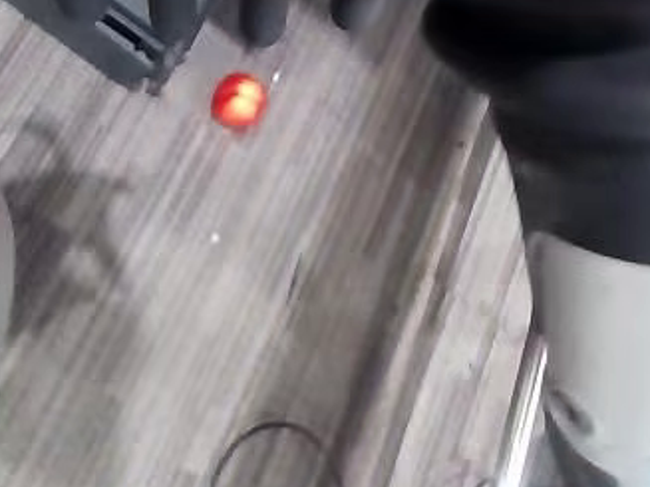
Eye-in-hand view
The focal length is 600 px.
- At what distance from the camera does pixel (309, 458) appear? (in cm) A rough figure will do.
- Its depth is about 74cm.
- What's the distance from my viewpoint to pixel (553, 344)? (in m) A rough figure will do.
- 0.11m, roughly.
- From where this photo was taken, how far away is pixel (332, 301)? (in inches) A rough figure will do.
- Estimated at 30in.
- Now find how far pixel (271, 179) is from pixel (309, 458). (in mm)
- Best guess: 327mm.
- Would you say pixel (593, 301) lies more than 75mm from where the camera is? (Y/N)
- Y
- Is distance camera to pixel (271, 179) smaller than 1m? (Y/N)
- Y
